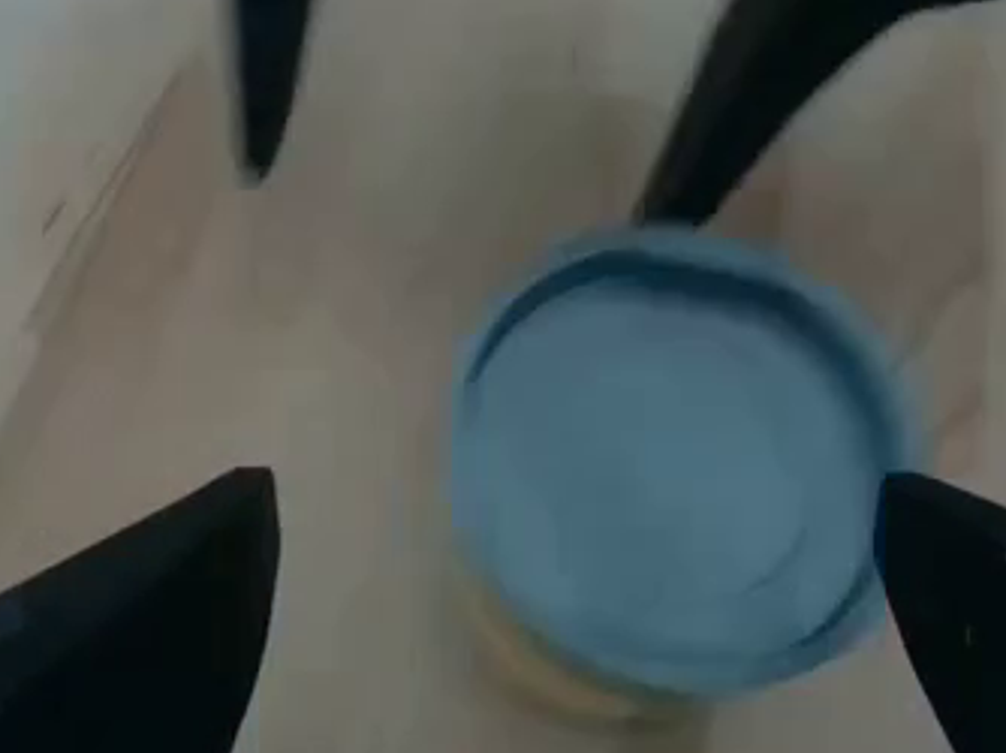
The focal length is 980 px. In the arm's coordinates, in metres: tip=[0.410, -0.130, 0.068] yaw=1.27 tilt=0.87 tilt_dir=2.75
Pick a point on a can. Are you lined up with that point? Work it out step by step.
Can: at (676, 468)
Spot straight below the gripper: (573, 571)
Offset right in the image ≈ 0.015 m
Offset up in the image ≈ 0.014 m
Image right, in the arm's axes = (cos(yaw), sin(yaw)) = (cos(1.27), sin(1.27)) = (0.296, 0.955)
Image up, in the arm's axes = (-sin(yaw), cos(yaw)) = (-0.955, 0.296)
Move = offset right · image right + offset up · image up = 0.015 · (0.296, 0.955) + 0.014 · (-0.955, 0.296) = (-0.009, 0.018) m
Goal = tip + move = (0.410, -0.130) + (-0.009, 0.018) = (0.401, -0.112) m
Distance to move = √((-0.009)² + 0.018²) = 0.02012 m
Lined up (within 0.02 m)? 0.02012 ≥ 0.02, so no
